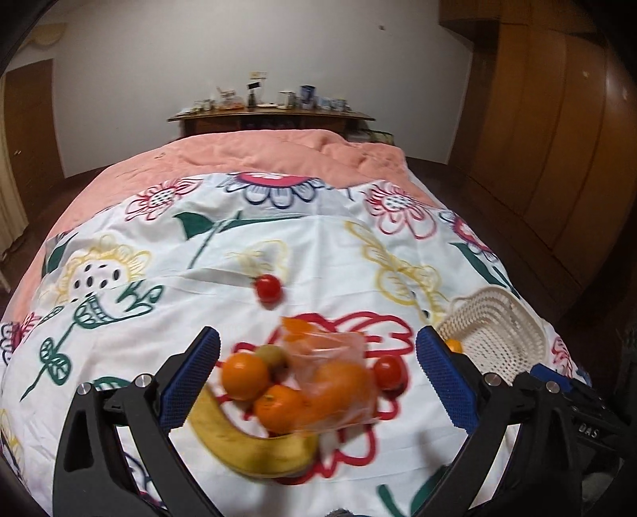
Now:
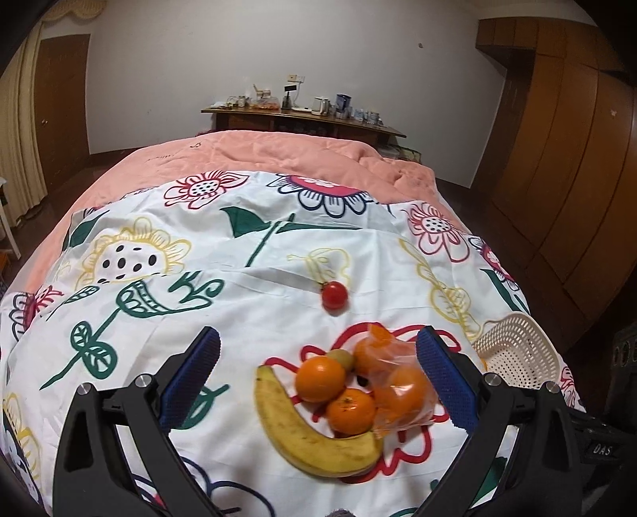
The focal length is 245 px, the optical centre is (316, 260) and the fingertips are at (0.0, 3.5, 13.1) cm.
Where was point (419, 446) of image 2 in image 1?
[362, 447]
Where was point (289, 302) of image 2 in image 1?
[223, 300]
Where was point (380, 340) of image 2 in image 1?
[296, 333]
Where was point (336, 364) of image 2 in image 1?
[255, 361]
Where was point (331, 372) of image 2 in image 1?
[248, 368]
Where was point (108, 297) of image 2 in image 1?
[68, 314]
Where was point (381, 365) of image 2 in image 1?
[297, 360]
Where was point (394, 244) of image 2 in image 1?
[339, 228]
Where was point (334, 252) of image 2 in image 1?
[270, 244]
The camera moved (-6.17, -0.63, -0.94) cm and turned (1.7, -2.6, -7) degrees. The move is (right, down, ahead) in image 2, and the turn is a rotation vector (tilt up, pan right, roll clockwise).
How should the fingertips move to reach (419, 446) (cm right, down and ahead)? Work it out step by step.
Same point in image 1: (362, 447)
Lens distortion: too large to triangulate
Depth: about 14.5 cm
Right of the camera: about 8.5 cm
Down from the camera: about 15.4 cm
Offset = (right, down, depth) - fingertips = (8.5, 15.4, 14.5) - (0.0, 3.5, 13.1) = (8.5, 11.9, 1.4) cm
Between the fingers? no
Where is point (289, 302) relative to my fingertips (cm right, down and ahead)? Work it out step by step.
Same point in image 1: (223, 300)
Lens distortion: too large to triangulate
Depth: about 25.2 cm
Right of the camera = (x - centre x) * depth / focal length = (289 - 316) * 25.2 / 245 = -2.8 cm
Down from the camera = (y - centre y) * depth / focal length = (302 - 260) * 25.2 / 245 = 4.3 cm
Offset = (right, down, depth) - fingertips = (-2.8, 4.3, 25.2) - (0.0, 3.5, 13.1) = (-2.8, 0.8, 12.1) cm
Between the fingers? no
